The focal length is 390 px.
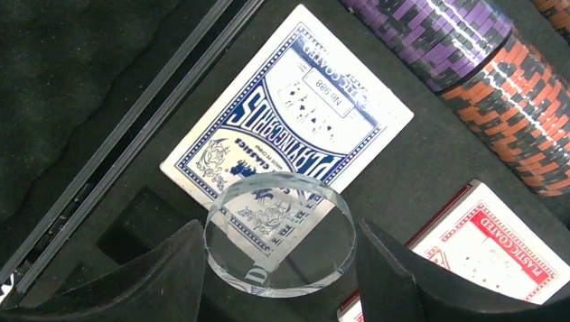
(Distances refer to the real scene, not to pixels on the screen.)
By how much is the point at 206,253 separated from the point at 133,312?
0.07m

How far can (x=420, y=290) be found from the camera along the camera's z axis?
0.253 feet

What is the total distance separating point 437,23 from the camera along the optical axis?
0.15 metres

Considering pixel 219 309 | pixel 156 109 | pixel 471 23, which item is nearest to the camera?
pixel 471 23

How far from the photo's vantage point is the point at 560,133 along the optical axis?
0.496 feet

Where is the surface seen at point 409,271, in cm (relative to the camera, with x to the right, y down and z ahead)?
(2.9, 2.6, 9.0)

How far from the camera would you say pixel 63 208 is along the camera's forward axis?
0.18 meters

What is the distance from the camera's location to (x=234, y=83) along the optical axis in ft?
0.54

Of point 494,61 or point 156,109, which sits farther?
point 156,109

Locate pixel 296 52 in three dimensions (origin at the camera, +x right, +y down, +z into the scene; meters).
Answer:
(0.005, -0.043, 0.159)

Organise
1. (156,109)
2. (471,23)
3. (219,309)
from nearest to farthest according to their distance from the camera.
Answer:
(471,23) < (156,109) < (219,309)

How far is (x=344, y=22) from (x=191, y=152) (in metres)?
0.08

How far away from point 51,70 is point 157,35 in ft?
0.14

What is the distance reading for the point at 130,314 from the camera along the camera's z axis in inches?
2.82

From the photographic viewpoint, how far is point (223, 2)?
0.523 feet

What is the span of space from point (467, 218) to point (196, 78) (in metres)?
0.13

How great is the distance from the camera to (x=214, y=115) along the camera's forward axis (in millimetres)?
165

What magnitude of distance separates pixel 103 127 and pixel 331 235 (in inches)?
4.33

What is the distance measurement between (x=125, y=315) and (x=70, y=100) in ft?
0.42

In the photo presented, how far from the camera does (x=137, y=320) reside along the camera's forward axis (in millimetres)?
75

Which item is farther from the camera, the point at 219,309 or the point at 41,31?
the point at 219,309

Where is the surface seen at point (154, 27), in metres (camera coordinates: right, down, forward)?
(-0.055, -0.056, 0.167)

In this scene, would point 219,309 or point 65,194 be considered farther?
point 219,309
